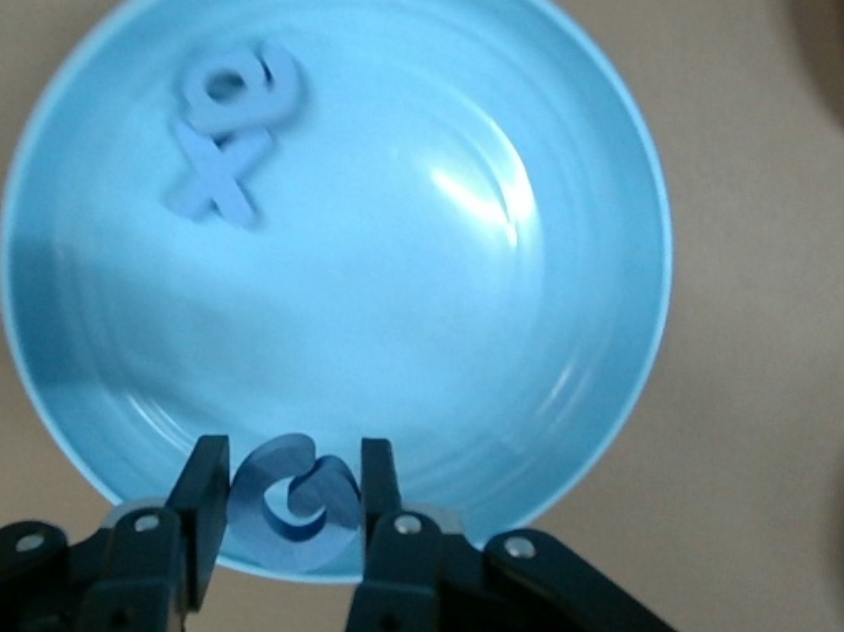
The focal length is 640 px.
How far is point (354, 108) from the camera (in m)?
0.199
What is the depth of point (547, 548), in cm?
10.8
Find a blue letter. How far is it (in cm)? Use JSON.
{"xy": [296, 500], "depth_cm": 15.3}
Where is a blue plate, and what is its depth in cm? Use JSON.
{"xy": [593, 395], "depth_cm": 20.7}
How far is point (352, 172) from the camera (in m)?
0.204
